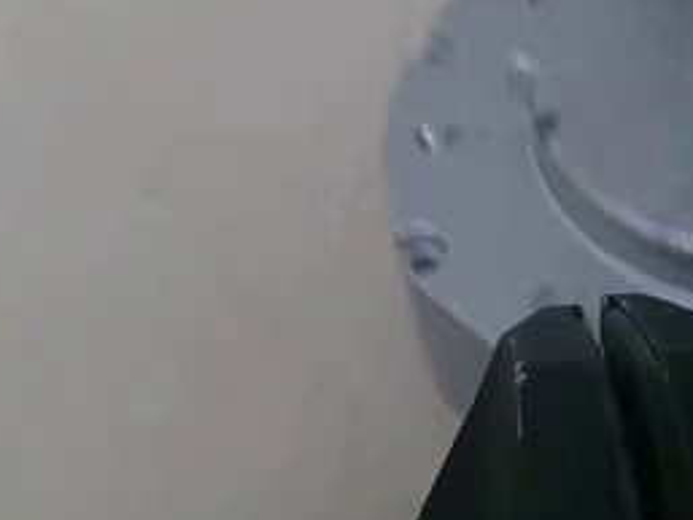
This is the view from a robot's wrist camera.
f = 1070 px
Can you tell how far the spot at pixel (478, 427) is from the camera? Tell me briefly. 77 millimeters, roughly.
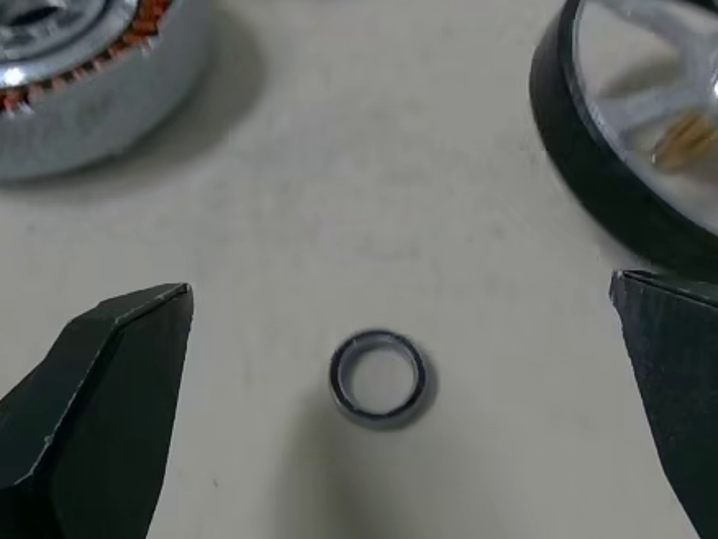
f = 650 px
Can you tell how far the spot at pixel (315, 523) is from the camera? Tell me briefly. 129 millimeters, roughly.
